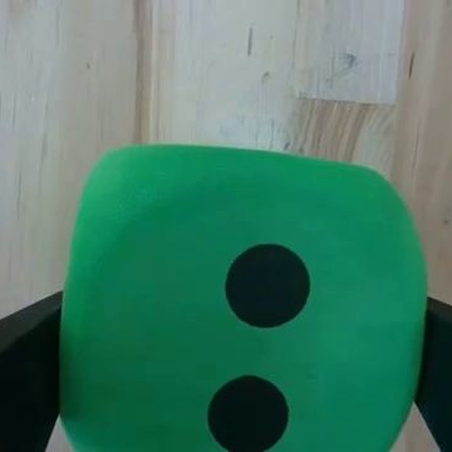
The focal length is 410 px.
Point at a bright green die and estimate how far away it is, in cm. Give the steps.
Pixel: (244, 306)
Edges: (64, 298), (425, 298)
Size in the image = 425 − 64 = 361 px
Real size ≈ 7.3 cm
Depth = focal length × real size ÷ size in the image = 410 × 7.3 ÷ 361 = 8.3 cm
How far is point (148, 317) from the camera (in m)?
0.079
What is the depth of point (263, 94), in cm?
15.1
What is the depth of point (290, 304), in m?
0.080
